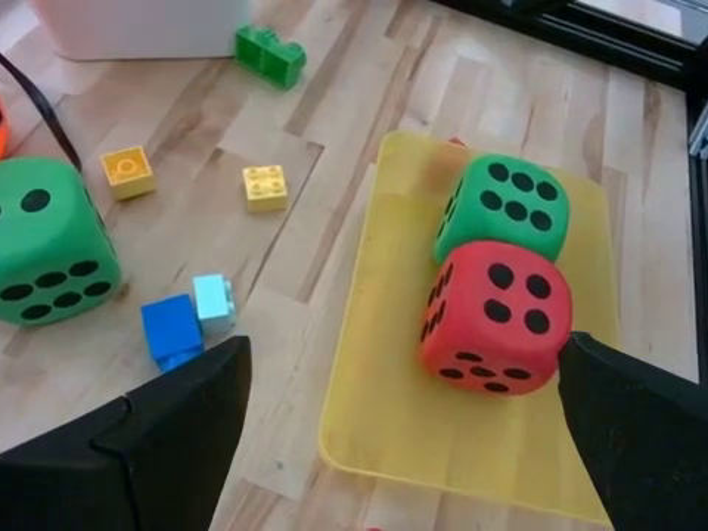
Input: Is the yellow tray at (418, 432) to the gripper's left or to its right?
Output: The yellow tray at (418, 432)? right.
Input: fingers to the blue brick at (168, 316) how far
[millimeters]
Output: That's about 243 mm.
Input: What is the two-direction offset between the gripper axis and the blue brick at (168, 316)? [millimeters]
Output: Move 135 mm to the left and 80 mm down.
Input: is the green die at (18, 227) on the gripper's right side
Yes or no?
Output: No
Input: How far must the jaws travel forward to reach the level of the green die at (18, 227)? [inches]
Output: 6.6 in more.
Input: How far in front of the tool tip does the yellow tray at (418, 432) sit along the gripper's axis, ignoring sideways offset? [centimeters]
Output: Roughly 17.8 cm.
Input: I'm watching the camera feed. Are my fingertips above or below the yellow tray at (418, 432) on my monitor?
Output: In the image, the fingertips are above the yellow tray at (418, 432).
